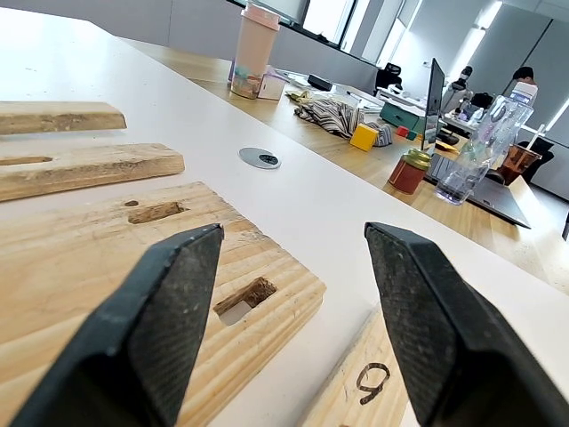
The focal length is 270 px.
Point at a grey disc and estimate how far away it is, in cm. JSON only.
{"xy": [258, 157], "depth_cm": 37.3}
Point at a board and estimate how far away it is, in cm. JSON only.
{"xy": [64, 258], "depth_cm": 13.4}
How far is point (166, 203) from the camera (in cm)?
18.8
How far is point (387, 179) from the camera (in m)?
0.519
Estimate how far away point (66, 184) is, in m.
0.199
